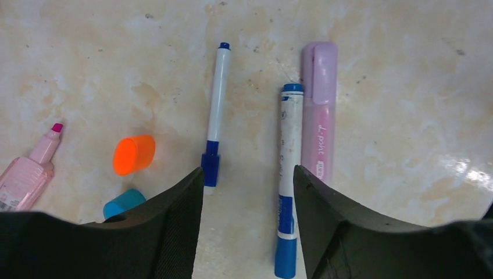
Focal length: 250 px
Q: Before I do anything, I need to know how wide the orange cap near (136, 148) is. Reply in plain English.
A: I'd estimate 1.2 in.
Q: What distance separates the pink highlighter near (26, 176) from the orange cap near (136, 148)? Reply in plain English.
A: About 3.6 in.
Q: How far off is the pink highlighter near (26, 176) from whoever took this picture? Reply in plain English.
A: That's 7.1 in.
